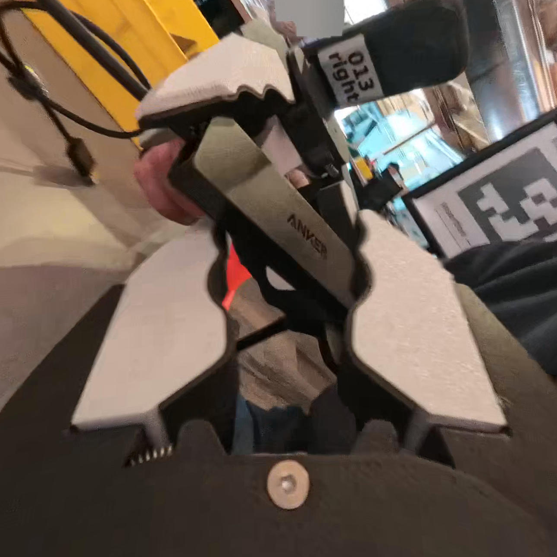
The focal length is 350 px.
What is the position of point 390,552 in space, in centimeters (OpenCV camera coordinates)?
(1.4, 3.3, 4.6)

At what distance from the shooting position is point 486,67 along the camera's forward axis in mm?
3720

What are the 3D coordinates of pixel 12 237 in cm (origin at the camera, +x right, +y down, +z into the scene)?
(-15.5, -2.6, 20.7)

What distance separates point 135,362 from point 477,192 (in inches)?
27.94

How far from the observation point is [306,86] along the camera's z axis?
0.166 m

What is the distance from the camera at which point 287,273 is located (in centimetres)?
12.7

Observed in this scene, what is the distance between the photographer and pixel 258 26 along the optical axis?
0.460ft

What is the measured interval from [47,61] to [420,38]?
0.319 metres

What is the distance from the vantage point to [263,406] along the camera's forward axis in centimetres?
160.6

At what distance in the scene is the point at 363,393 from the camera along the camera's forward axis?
72 mm

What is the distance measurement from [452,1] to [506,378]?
176mm

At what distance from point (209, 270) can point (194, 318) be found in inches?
0.72

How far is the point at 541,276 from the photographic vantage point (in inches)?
13.22

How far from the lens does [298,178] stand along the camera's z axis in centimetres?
21.1

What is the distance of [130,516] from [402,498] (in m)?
0.037

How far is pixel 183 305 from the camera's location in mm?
86

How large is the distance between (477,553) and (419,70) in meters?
0.206

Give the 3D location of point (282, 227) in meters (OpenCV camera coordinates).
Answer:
(0.002, -0.018, 0.118)
